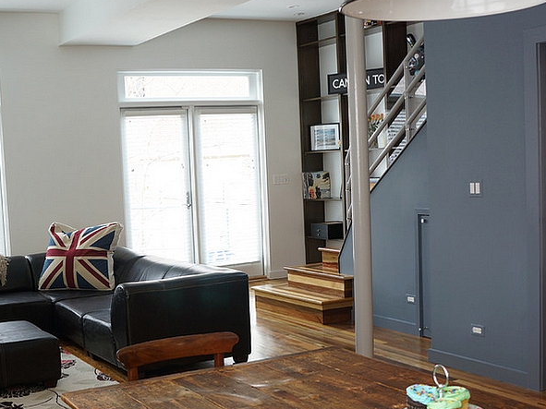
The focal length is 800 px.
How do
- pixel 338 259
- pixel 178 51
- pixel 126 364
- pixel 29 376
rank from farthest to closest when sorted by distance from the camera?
pixel 178 51 → pixel 338 259 → pixel 29 376 → pixel 126 364

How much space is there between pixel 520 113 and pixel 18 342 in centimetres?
333

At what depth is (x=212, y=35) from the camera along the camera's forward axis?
9089 millimetres

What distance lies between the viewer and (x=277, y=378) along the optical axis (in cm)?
265

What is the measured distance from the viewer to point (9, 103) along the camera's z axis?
26.0 ft

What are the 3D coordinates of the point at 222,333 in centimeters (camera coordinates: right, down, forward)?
(-19, 49, 301)

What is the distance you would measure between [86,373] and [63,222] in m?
3.08

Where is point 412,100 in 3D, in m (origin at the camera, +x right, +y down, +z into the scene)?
(1.18, -0.88, 6.90)

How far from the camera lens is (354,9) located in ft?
6.51

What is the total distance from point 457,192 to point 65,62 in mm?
4739

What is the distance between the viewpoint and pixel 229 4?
6.43 m

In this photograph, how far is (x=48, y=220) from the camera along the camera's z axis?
26.7ft

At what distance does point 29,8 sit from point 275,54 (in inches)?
117

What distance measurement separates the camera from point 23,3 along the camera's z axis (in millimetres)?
7475

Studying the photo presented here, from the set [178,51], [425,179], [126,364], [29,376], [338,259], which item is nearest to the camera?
[126,364]

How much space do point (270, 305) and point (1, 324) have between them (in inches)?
111

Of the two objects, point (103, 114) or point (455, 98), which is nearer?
point (455, 98)

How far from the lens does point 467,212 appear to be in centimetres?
508

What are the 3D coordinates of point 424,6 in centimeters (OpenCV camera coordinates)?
(39, -52, 212)

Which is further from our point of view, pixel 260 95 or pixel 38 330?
pixel 260 95

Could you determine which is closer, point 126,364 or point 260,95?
point 126,364

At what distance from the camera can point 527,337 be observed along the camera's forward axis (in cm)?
474

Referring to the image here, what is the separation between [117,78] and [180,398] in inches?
261
